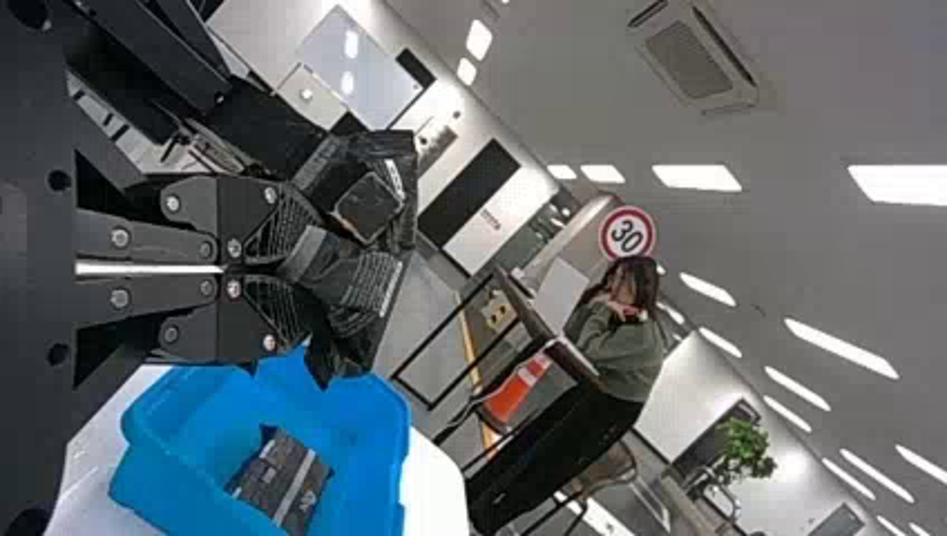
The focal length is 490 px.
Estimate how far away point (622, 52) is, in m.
3.616
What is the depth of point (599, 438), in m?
1.824
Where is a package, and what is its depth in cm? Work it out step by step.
Location: (278, 483)
Edges: (251, 461), (318, 502)
Span in the image = √((318 - 251)² + (502 - 461)²) = 79 px
Physical span ≈ 7.6 cm
Depth = focal length · physical span / span in the image = 490 · 7.6 / 79 = 47.1 cm
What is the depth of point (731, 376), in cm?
667.8
